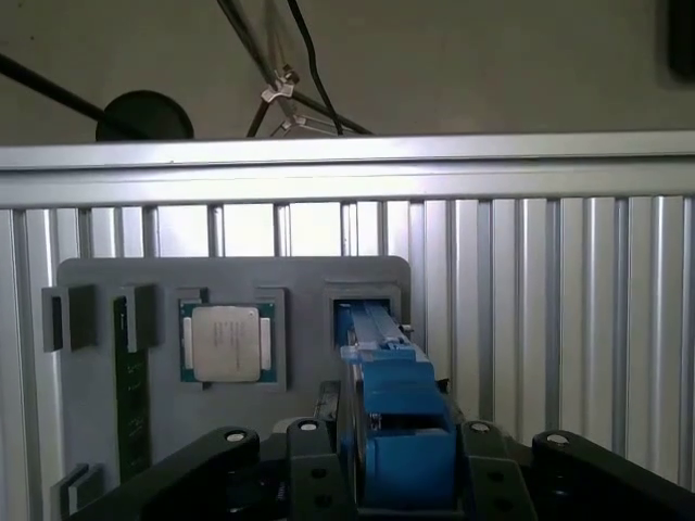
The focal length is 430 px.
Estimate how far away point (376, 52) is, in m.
1.054
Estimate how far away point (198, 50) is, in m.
1.051
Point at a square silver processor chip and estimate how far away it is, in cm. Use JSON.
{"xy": [225, 342], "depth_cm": 23.5}
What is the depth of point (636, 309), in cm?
25.6
